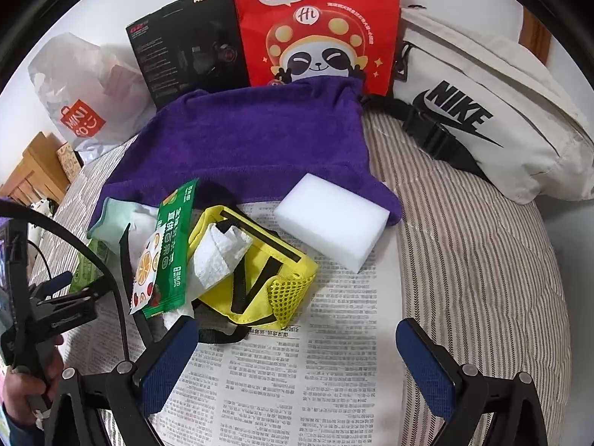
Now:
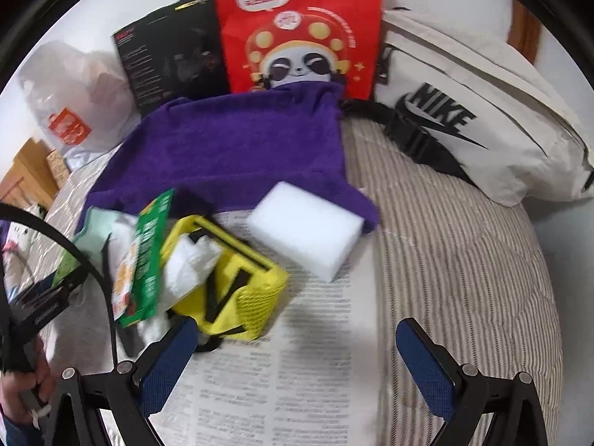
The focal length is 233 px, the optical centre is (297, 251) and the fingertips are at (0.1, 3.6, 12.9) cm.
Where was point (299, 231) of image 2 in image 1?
[328, 222]
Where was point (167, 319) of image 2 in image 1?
[192, 310]
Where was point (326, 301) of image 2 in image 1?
[353, 292]
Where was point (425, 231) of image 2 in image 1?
[445, 225]
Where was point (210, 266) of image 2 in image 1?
[240, 255]
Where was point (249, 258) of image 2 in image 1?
[278, 248]
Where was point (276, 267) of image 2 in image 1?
[305, 257]
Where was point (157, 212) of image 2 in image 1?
[182, 202]
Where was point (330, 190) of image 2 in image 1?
[355, 183]
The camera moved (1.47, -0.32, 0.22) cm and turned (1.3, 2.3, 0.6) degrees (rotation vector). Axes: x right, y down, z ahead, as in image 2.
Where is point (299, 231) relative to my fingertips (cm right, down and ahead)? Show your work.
In image 1: (328, 222)
Lens distortion: small
Without the rotation = (328, 222) rotated by (-1.3, -2.3, -0.6) degrees = (318, 227)
Disparity in x = 318 - 299 = 19 px
Pixels from centre = 318 - 297 = 21 px
Depth = (focal length * move right - pixels from centre * move ahead) / disparity = (233 * 1.47 - 21 * 0.22) / 19 = (342.51 - 4.62) / 19 = 337.89 / 19 = 17.8 cm
Right of the camera = (x - centre x) * depth / focal length = (299 - 297) * 17.8 / 233 = 0.2 cm
Down from the camera = (y - centre y) * depth / focal length = (231 - 251) * 17.8 / 233 = -1.5 cm
Offset = (right, down, depth) - fingertips = (0.2, -1.5, 17.8) - (0.1, 3.6, 12.9) = (0.1, -5.1, 4.9) cm
Between the fingers? no
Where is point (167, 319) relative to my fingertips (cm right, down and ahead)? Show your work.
In image 1: (192, 310)
Lens distortion: too large to triangulate
Estimated depth: about 14.8 cm
Right of the camera: about -9.7 cm
Down from the camera: about 5.0 cm
Offset = (right, down, depth) - fingertips = (-9.7, 5.0, 14.8) - (0.1, 3.6, 12.9) = (-9.8, 1.4, 1.9) cm
Between the fingers? no
